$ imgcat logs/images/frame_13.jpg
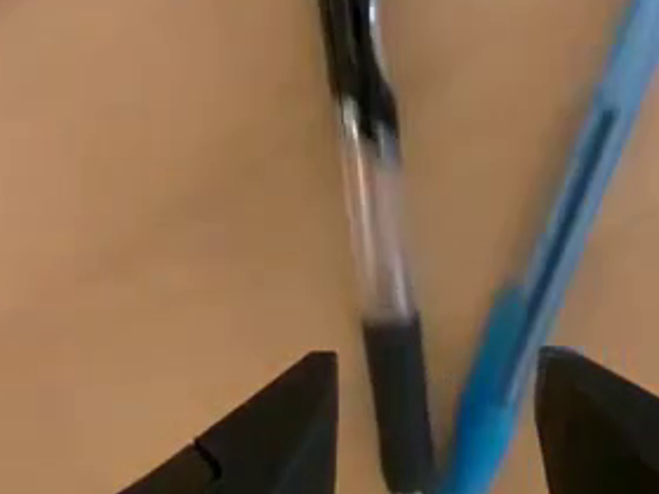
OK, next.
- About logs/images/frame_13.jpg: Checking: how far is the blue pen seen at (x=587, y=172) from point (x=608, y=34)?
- 2.5cm
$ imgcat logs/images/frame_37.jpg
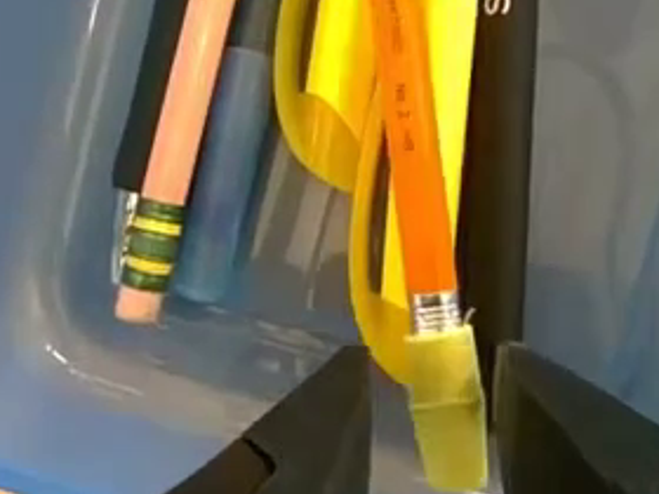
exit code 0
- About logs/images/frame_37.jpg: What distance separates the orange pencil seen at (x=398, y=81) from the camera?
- 11.3cm
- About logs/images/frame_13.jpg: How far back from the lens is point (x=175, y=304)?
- 14.7cm
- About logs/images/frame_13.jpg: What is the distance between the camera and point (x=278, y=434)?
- 7.7cm
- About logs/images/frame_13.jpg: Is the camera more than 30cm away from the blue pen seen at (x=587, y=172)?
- no
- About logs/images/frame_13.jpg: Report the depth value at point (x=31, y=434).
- 15.4cm
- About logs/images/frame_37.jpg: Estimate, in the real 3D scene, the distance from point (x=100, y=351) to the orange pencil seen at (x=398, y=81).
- 6.9cm
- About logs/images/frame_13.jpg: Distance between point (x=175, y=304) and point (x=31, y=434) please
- 4.1cm
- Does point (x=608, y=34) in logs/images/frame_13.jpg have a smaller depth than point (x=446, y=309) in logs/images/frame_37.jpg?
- no
